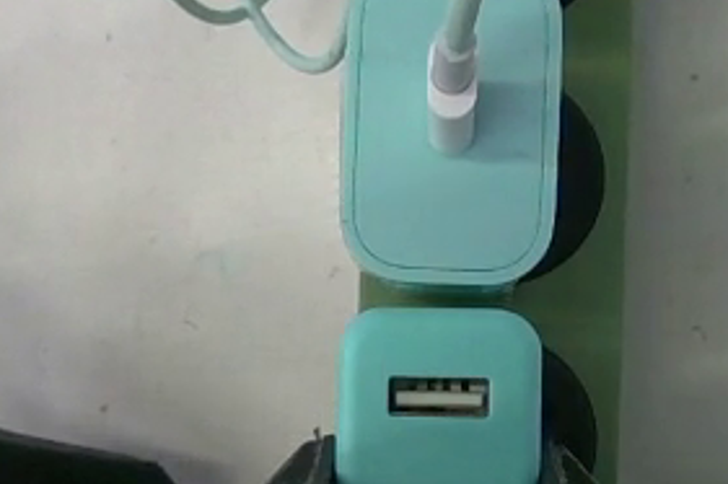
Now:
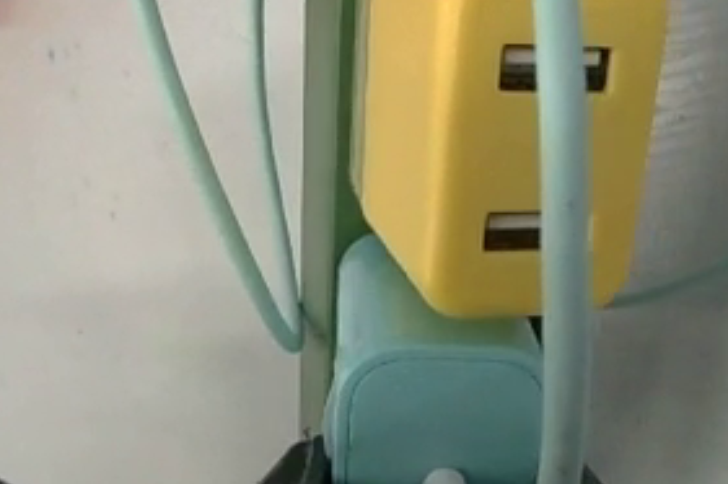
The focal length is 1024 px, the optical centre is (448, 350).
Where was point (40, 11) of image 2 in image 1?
out of view
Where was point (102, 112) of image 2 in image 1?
out of view
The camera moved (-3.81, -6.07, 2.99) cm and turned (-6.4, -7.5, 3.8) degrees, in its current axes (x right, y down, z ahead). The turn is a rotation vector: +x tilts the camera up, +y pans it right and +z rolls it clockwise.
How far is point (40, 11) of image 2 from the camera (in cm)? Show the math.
In image 1: out of view, so can't triangulate
Depth by eye ≈ 35.7 cm
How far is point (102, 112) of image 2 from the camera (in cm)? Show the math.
In image 1: out of view, so can't triangulate
Depth by eye ≈ 34.4 cm
